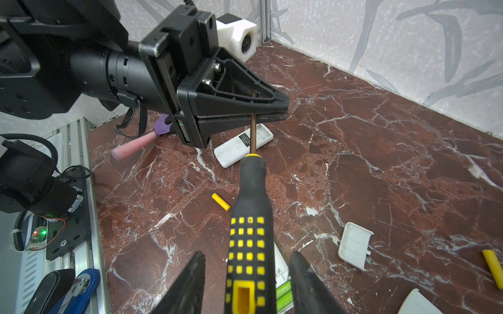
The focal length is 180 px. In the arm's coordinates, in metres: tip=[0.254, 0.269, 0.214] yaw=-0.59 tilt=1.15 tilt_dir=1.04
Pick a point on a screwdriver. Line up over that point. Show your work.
Screwdriver: at (250, 282)
Where the gripper would land: (242, 259)
Error right in the image ~ 0.004 m
Error up in the image ~ -0.010 m
Image right, in the arm's axes = (cos(yaw), sin(yaw)) = (cos(-0.59), sin(-0.59)) = (0.831, -0.556)
Image up, in the arm's axes = (-sin(yaw), cos(yaw)) = (0.556, 0.831)
Move = error right * image right + error up * image up = 0.004 * (0.831, -0.556) + (-0.010) * (0.556, 0.831) = (-0.002, -0.011) m
Target = tip + move = (0.254, 0.269) + (-0.002, -0.011) = (0.252, 0.258) m
Length of the move = sqrt((-0.002)**2 + (-0.011)**2) = 0.011 m
Already lined up (within 0.02 m)? 0.011 < 0.02, so yes
